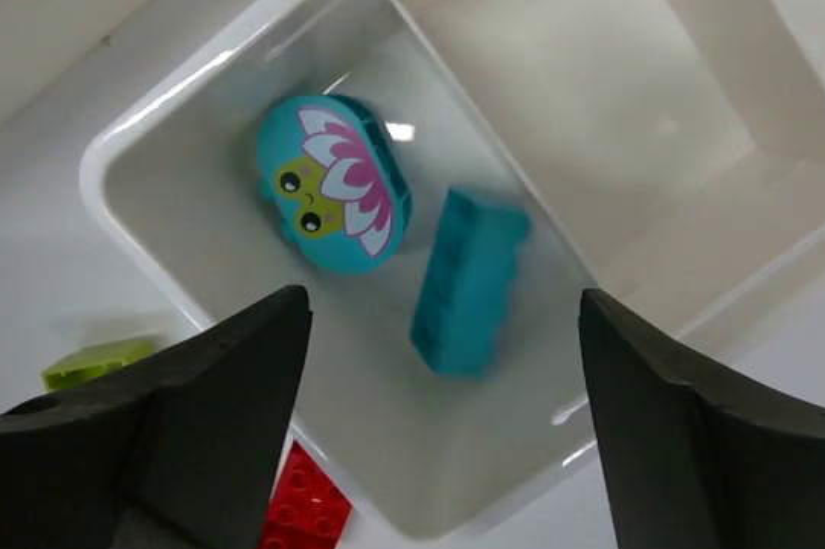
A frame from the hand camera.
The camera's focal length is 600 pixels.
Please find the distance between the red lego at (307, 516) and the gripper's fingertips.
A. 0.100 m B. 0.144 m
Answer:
B
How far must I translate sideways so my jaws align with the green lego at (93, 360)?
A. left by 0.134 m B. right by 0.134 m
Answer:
A
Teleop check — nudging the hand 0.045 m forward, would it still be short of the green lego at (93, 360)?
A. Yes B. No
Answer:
B
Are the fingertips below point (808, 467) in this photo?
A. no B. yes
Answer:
A
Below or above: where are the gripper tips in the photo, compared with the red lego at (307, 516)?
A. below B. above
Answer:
B
